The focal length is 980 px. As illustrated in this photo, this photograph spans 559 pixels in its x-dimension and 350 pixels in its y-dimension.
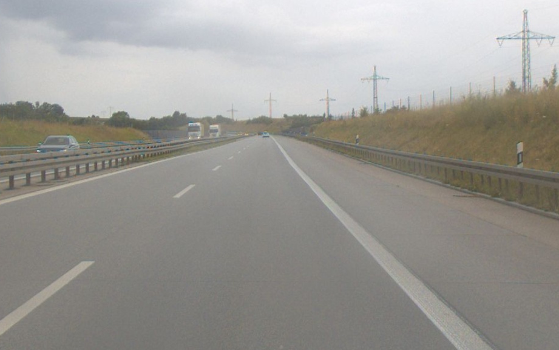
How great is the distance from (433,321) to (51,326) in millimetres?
3092

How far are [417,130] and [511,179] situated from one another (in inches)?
1227

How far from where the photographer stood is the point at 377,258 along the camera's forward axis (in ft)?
40.2

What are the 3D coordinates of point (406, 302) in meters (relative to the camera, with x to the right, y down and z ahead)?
(1.18, 1.12, 9.15)

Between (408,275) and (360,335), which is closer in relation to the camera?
(360,335)

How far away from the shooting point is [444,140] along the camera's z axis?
146ft

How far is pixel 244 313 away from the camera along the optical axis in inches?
332

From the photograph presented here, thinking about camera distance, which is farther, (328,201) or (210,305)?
(328,201)

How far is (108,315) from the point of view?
333 inches

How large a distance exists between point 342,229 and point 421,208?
4676 mm

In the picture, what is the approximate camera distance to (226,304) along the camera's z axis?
8.93 meters

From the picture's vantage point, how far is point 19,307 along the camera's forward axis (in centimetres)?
863

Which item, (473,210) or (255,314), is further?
(473,210)

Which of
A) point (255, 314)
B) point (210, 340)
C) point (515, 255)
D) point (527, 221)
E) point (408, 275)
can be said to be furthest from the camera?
point (527, 221)

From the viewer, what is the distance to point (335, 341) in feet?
24.3

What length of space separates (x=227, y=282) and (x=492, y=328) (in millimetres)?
3296

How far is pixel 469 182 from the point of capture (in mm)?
27894

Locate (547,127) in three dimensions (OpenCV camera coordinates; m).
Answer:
(8.34, -1.40, 30.50)

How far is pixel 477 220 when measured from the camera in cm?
1765

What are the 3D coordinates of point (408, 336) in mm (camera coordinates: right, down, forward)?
(980, 1170, 7491)

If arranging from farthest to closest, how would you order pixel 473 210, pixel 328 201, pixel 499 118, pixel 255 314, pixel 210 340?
pixel 499 118
pixel 328 201
pixel 473 210
pixel 255 314
pixel 210 340

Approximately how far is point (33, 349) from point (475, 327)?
11.3 ft

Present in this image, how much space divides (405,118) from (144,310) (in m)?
59.3
